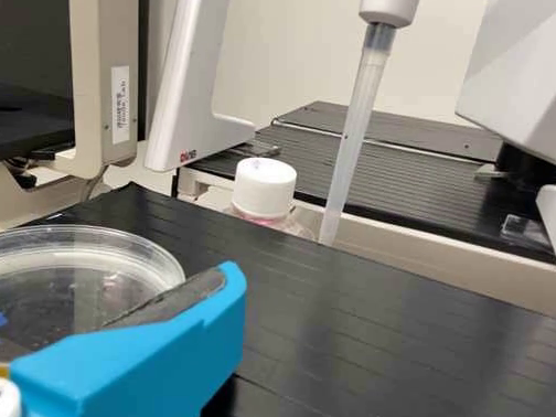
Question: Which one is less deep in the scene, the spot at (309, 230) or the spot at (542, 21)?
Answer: The spot at (309, 230)

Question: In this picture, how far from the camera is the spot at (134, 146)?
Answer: 13.1 in

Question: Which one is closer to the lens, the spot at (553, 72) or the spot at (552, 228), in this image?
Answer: The spot at (552, 228)

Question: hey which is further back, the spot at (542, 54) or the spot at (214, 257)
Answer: The spot at (542, 54)

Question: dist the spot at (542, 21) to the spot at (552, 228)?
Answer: 6.9 in

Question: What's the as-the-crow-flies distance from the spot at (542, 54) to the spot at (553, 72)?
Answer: 1.1 in

